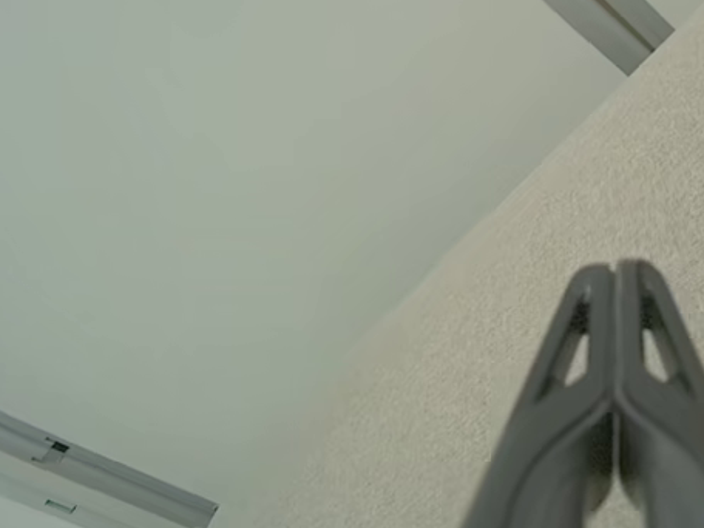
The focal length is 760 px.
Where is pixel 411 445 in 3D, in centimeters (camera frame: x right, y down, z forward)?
(3.5, 10.5, 46.0)

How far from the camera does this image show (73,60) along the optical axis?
82.1 centimetres

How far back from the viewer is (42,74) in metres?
0.838

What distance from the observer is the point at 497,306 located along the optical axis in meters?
0.456

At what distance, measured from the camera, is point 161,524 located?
1259mm

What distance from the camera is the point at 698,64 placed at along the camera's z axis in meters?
0.406

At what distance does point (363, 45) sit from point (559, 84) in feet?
0.666

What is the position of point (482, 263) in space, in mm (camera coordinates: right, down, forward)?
(88, 0, 528)

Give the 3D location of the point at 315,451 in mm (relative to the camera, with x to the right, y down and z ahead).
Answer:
(-24, 141, 618)

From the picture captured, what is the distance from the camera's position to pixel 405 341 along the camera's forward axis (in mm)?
573

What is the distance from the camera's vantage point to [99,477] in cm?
125.9

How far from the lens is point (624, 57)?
2.459 feet

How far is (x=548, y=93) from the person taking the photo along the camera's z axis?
0.786 metres
